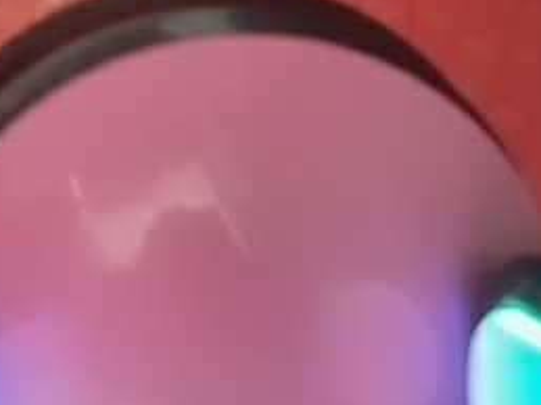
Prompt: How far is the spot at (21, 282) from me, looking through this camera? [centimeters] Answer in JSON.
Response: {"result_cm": 6.4}

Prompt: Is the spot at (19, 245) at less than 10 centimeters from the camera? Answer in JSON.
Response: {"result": true}

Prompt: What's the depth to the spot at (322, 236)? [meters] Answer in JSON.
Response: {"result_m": 0.069}

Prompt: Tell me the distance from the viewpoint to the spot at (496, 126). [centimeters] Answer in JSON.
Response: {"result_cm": 11.0}

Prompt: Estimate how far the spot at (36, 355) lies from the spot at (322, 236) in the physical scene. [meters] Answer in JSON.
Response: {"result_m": 0.030}

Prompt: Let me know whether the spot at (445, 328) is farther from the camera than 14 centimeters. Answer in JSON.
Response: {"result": false}

